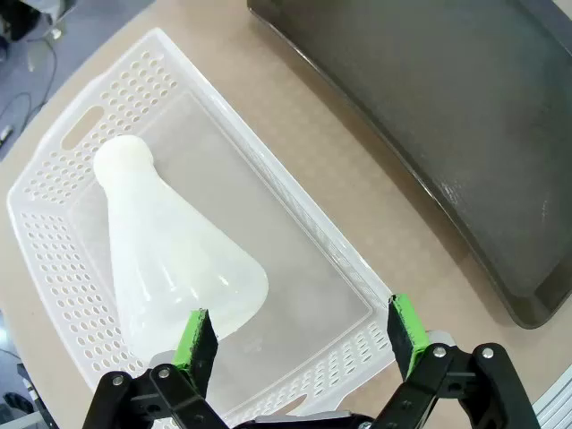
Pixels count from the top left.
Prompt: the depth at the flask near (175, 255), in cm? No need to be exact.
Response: Approximately 18cm.

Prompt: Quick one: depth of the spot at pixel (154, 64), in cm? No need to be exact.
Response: Roughly 24cm from the viewpoint.

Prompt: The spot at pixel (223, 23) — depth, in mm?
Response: Somewhere near 288mm.

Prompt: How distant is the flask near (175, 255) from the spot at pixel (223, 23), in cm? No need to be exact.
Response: Around 24cm.

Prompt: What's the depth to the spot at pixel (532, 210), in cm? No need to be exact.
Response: Roughly 22cm.

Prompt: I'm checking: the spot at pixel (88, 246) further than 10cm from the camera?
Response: yes

